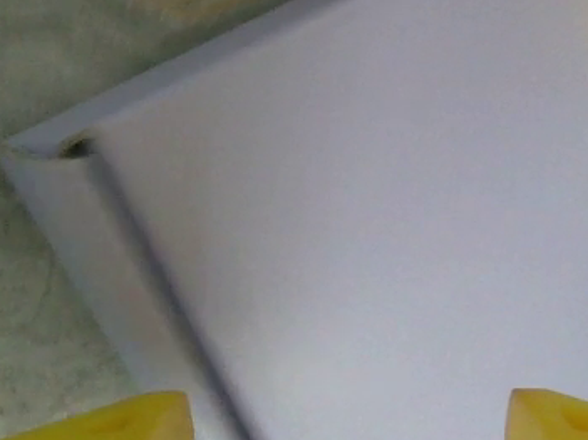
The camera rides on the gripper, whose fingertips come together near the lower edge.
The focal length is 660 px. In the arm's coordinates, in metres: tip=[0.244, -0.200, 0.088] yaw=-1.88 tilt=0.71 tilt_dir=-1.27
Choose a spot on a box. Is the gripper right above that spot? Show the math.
Box: at (433, 189)
Going straight down, the gripper lands at: (262, 375)
Error right in the image ~ 0.042 m
Error up in the image ~ 0.030 m
Image right, in the arm's axes = (cos(yaw), sin(yaw)) = (cos(-1.88), sin(-1.88)) = (-0.304, -0.953)
Image up, in the arm's axes = (-sin(yaw), cos(yaw)) = (0.953, -0.304)
Move = error right * image right + error up * image up = 0.042 * (-0.304, -0.953) + 0.030 * (0.953, -0.304) = (0.016, -0.049) m
New position = tip + move = (0.244, -0.200) + (0.016, -0.049) = (0.260, -0.249) m
Length of the move = sqrt(0.016**2 + (-0.049)**2) = 0.052 m
Lined up (within 0.02 m)? 0.052 >= 0.02, so no
